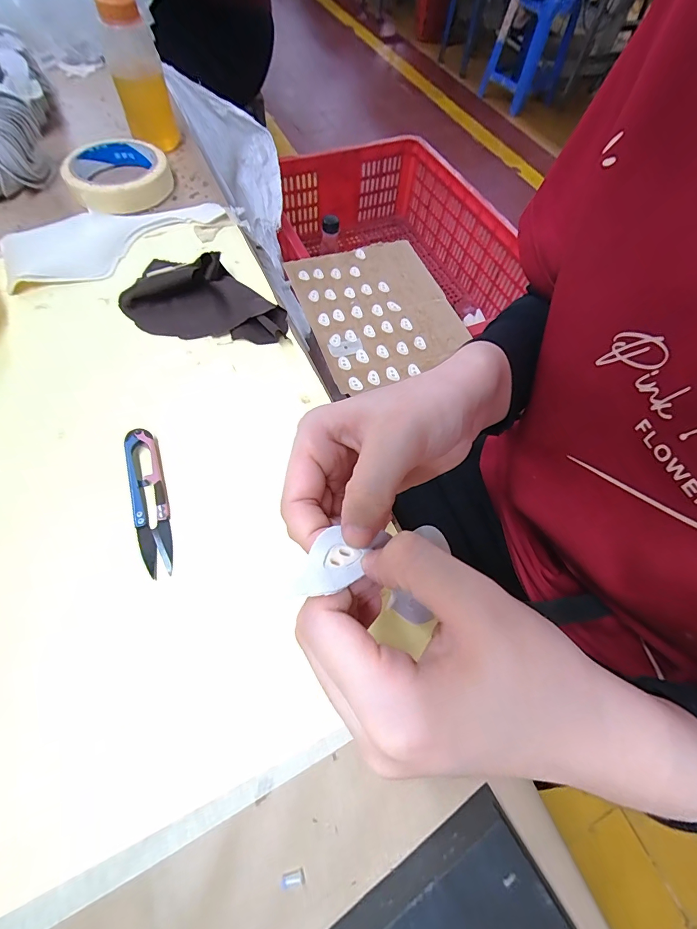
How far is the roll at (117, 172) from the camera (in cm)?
38.8
